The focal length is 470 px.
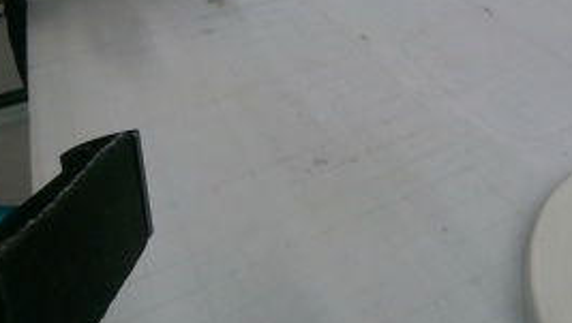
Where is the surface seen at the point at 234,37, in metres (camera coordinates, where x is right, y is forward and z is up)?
(-0.043, 0.395, 0.106)

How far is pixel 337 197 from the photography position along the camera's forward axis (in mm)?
264

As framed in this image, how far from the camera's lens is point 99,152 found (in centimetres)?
7.6

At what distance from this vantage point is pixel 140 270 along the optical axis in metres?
0.244

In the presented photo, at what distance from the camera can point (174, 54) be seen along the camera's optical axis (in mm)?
383

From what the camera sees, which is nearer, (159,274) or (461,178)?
(159,274)

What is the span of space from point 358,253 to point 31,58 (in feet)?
1.067

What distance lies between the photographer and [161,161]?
0.298 meters

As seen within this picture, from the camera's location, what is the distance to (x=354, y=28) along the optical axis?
1.274 ft

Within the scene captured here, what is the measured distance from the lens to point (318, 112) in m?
0.317

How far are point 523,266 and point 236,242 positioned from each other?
0.143 metres

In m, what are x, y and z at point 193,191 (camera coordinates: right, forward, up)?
(-0.053, 0.278, -0.017)

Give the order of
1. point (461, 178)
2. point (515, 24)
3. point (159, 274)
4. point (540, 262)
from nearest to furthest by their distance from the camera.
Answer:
point (540, 262) < point (159, 274) < point (461, 178) < point (515, 24)

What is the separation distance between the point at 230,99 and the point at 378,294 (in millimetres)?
177

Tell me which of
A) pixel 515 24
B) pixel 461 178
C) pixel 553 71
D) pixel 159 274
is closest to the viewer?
pixel 159 274

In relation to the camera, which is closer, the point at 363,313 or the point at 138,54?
the point at 363,313

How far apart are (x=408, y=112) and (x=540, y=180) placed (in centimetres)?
9.3

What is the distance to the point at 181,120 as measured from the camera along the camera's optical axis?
325mm

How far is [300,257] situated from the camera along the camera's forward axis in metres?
0.240

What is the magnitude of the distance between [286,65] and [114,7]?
0.671 feet

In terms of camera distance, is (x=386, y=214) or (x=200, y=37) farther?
(x=200, y=37)

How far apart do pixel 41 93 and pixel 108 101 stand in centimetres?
5.7

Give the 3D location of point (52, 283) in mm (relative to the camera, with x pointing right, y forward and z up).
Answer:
(-30, 63, -16)
